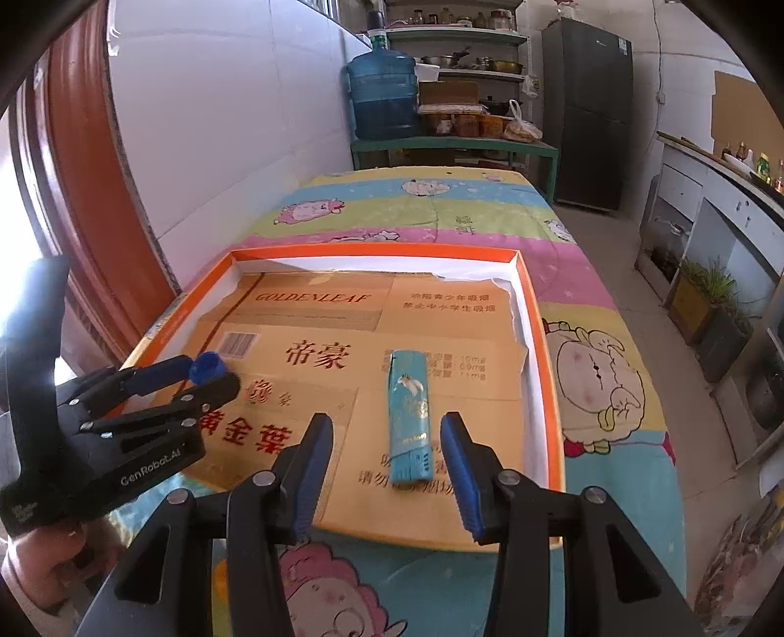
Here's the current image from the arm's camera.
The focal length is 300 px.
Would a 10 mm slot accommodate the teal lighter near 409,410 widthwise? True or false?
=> false
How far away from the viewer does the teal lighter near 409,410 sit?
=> That's 163 mm.
